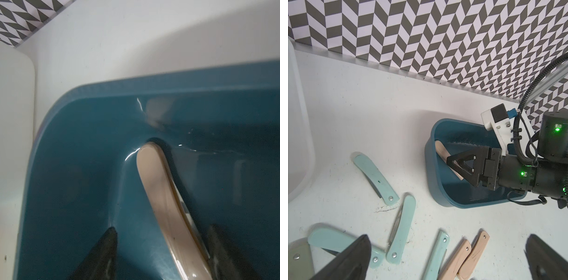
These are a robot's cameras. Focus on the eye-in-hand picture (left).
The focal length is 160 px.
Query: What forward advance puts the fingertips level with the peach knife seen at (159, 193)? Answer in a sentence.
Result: The gripper's remaining advance to be level with the peach knife seen at (159, 193) is 1.5 cm.
